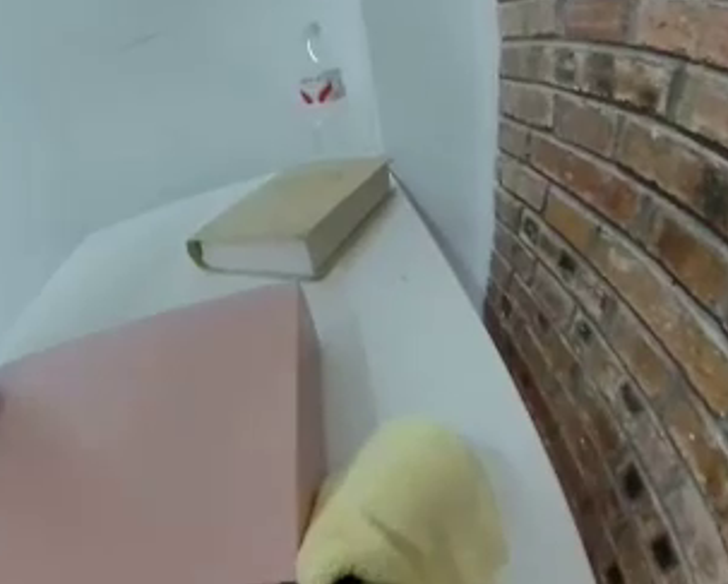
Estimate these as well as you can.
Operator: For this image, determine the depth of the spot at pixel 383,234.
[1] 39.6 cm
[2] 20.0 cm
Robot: 1
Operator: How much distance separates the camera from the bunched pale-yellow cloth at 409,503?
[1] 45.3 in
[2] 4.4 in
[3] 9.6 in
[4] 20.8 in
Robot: 2
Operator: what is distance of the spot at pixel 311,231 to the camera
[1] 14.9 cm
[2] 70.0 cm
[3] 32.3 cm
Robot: 3
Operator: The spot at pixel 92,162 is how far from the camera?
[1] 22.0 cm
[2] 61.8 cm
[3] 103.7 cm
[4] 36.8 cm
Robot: 2
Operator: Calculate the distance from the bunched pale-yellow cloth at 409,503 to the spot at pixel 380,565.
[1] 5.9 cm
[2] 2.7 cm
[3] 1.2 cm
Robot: 2
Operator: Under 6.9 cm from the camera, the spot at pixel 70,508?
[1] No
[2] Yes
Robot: 1
